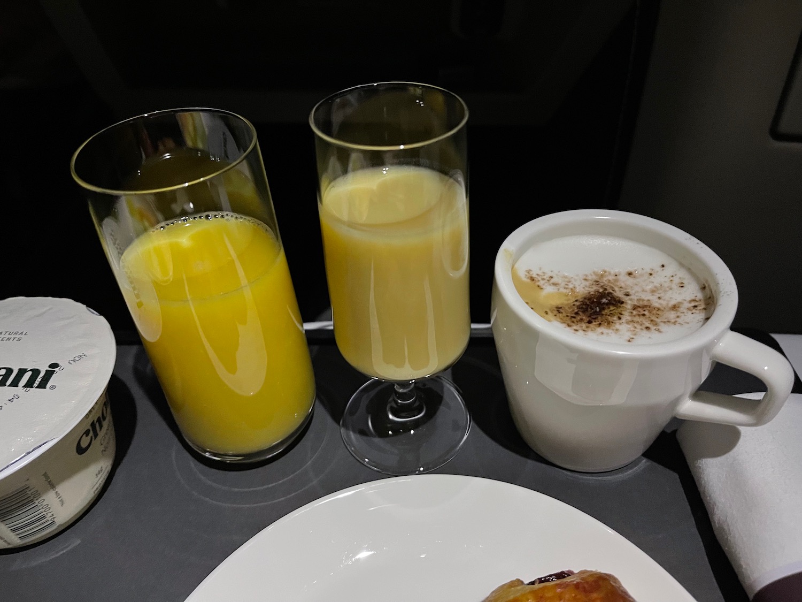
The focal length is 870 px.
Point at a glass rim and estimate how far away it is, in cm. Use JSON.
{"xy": [176, 185], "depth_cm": 29.1}
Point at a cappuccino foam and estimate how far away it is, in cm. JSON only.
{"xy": [612, 289], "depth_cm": 32.0}
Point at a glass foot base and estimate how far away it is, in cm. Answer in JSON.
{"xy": [406, 428], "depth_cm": 37.3}
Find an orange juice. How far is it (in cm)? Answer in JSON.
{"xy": [221, 330], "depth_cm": 30.6}
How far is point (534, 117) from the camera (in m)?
0.37
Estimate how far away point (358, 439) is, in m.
0.36
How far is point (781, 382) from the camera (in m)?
0.29
